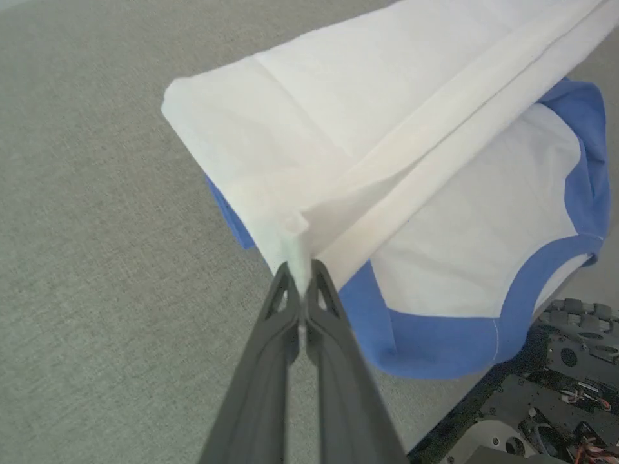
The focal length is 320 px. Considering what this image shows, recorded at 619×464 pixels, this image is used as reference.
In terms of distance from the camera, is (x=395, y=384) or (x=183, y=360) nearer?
(x=183, y=360)

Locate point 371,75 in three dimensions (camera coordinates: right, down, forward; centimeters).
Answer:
(4.6, -11.8, 23.3)

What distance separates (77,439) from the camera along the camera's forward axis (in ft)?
0.503

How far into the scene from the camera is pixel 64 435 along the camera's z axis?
0.153 metres

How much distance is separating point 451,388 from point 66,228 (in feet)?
0.858

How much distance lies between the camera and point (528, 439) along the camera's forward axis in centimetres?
34.8

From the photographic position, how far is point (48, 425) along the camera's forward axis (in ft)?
0.503

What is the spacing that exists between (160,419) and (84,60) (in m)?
0.266

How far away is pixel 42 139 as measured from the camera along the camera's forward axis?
0.675 feet

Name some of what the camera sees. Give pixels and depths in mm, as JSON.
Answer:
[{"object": "garment", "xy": [386, 96], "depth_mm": 225}]

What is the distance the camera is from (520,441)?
334 millimetres

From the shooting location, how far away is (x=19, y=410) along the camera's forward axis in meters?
0.154

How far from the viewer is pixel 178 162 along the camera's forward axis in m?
0.206

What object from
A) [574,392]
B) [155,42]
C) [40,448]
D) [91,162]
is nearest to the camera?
[40,448]

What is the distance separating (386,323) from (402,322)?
23mm

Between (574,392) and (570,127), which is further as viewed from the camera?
(574,392)

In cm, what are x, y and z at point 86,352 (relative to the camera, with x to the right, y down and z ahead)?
(-11.7, 6.3, 16.5)

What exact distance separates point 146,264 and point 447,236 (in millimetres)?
199
